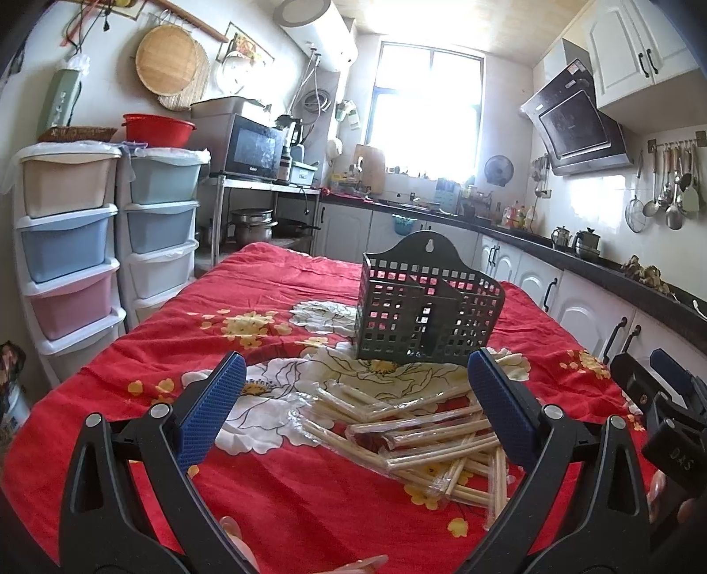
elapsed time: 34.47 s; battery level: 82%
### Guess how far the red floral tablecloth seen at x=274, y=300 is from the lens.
around 437 mm

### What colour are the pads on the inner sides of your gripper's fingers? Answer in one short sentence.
The pads are blue.

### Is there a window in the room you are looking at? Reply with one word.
Yes

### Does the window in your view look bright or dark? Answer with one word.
Bright

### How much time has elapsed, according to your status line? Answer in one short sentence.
The elapsed time is 34.47 s.

